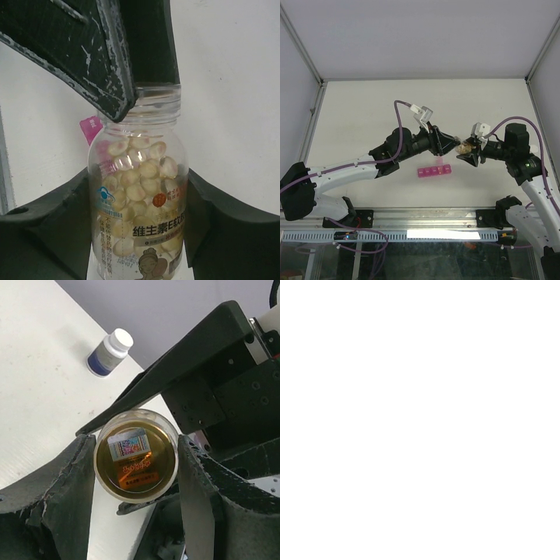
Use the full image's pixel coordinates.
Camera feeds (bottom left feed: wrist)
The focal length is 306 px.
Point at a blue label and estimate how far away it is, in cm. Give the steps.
Position in the image: (108, 353)
Edges: (93, 352), (112, 369)
Span in the image = √((112 - 93)² + (369 - 352)²) = 25 px
Physical span ≈ 4.5 cm
Distance = focal length · physical span / span in the image = 306 · 4.5 / 25 = 55.1 cm
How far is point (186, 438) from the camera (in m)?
0.14
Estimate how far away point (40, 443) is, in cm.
41.9
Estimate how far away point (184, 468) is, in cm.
9.8
